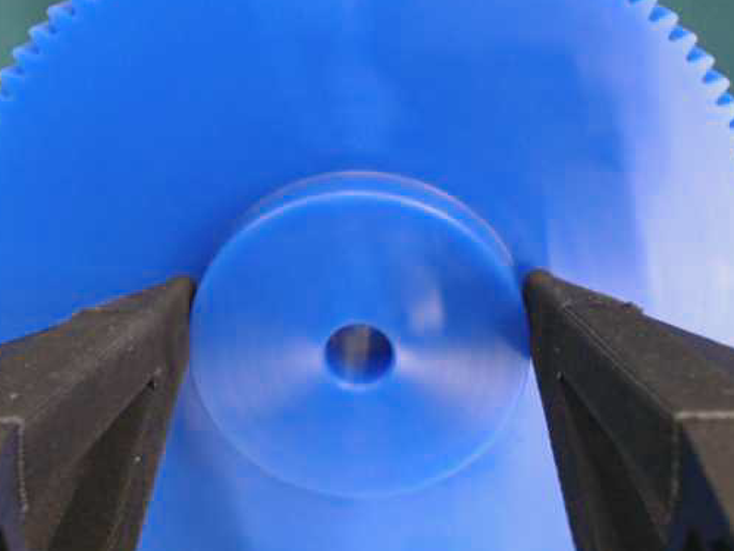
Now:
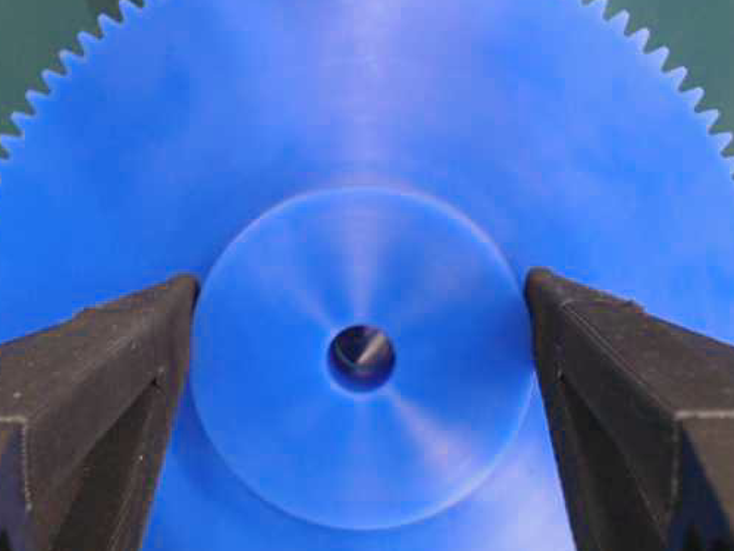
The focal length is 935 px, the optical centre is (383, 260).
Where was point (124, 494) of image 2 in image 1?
on the gripper
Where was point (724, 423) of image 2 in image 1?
on the gripper
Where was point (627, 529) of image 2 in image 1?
on the gripper
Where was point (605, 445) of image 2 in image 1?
on the gripper
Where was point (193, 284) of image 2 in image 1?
moved
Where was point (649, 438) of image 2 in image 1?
on the gripper
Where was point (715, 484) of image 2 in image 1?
on the gripper
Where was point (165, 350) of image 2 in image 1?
on the gripper
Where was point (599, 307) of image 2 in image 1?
on the gripper
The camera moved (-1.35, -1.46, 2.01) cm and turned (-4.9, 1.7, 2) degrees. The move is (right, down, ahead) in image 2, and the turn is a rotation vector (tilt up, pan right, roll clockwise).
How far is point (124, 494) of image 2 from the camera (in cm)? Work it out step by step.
In image 1: it moves with the camera, so can't triangulate
Depth by eye ≈ 13.2 cm
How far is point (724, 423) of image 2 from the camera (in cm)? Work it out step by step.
In image 1: it moves with the camera, so can't triangulate
Depth by eye ≈ 9.4 cm
